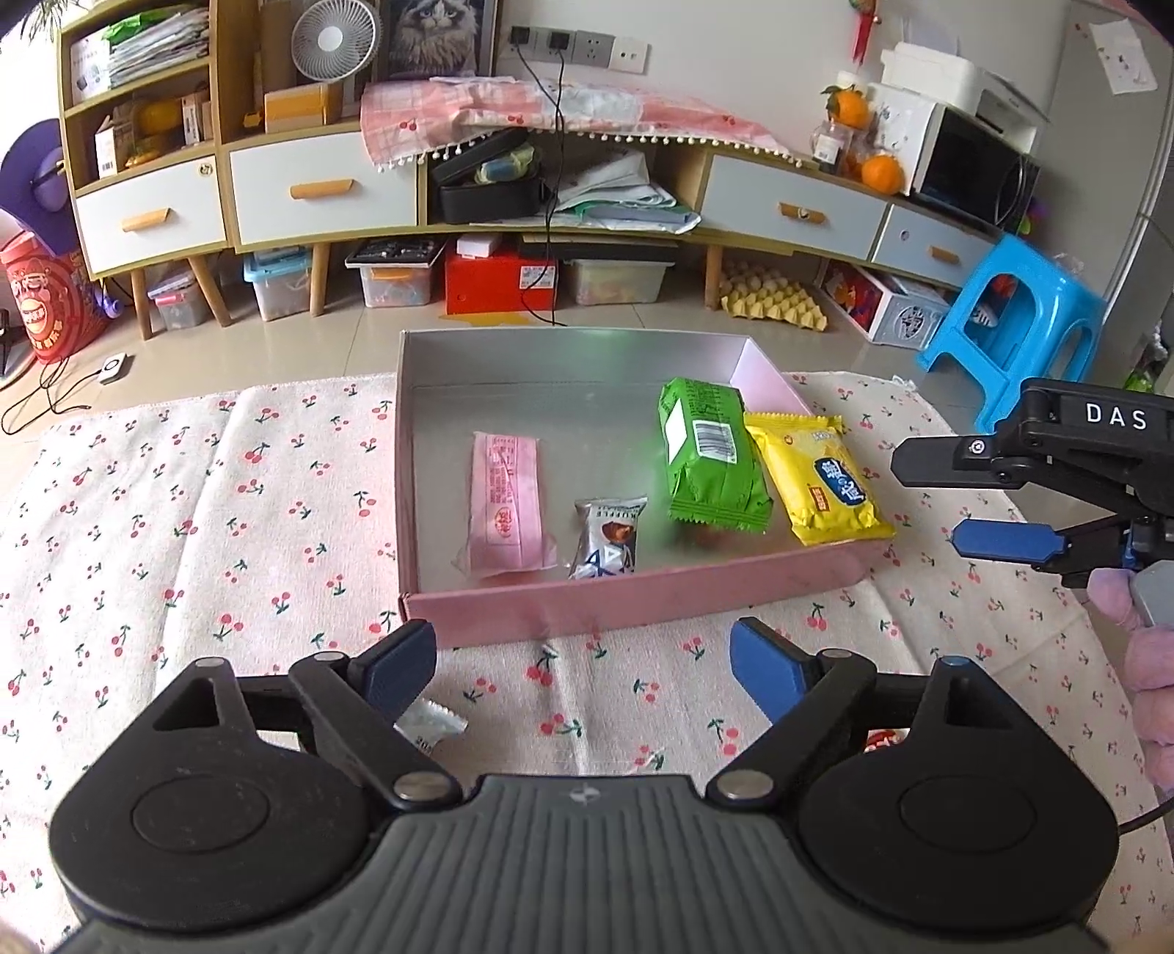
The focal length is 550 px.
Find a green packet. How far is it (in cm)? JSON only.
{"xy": [715, 475], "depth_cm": 27.5}
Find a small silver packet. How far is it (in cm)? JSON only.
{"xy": [605, 551], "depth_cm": 25.5}
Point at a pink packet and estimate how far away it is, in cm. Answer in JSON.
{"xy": [507, 541], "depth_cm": 24.3}
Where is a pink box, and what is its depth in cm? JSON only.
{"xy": [577, 389], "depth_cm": 36.8}
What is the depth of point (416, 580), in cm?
24.1
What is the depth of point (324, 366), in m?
0.898
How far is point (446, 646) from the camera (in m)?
0.227
